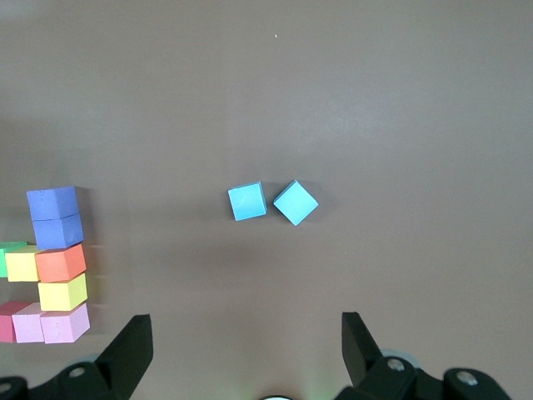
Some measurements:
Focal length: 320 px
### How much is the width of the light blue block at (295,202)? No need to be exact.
around 6 centimetres

